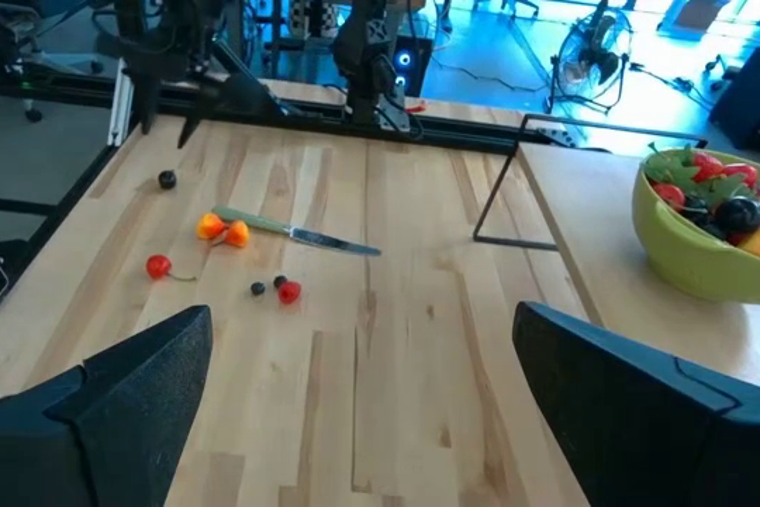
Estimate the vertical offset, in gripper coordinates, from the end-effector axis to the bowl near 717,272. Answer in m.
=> It's 0.062 metres down in the gripper's frame.
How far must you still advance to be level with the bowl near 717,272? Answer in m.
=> It's 0.181 metres.
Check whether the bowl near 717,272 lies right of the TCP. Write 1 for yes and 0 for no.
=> 1
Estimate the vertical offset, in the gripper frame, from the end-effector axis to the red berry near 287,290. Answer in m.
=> It's 0.154 metres down.
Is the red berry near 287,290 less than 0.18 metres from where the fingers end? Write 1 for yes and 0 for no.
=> 0
